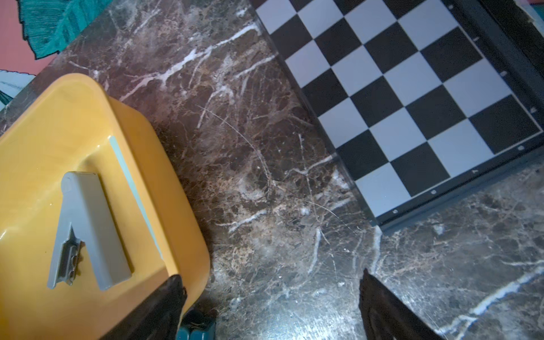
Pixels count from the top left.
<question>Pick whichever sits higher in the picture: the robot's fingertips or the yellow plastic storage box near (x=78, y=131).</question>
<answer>The yellow plastic storage box near (x=78, y=131).</answer>
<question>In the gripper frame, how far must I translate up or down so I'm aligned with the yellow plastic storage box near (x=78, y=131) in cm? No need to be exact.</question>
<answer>3 centimetres up.</answer>
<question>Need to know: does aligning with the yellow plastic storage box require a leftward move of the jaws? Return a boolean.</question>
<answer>True</answer>
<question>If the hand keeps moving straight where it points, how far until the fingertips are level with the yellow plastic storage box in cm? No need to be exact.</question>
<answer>16 centimetres.</answer>
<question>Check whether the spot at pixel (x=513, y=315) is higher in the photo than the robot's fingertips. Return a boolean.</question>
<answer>False.</answer>
